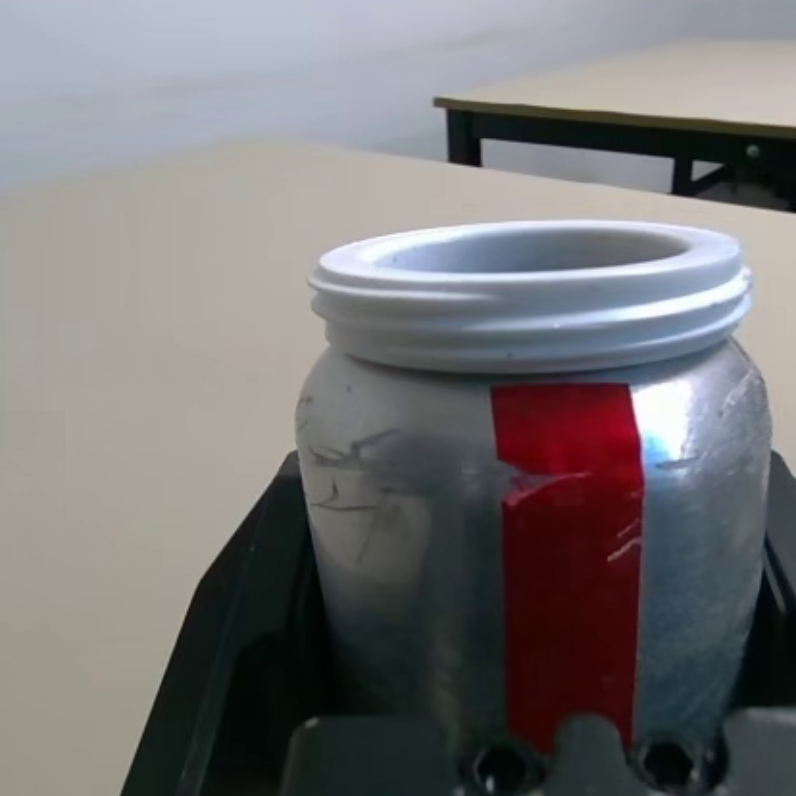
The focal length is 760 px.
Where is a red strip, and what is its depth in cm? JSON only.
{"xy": [570, 437], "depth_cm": 7.1}
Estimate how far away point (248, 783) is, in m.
0.074
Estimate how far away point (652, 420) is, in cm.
7.3
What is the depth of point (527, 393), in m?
0.074
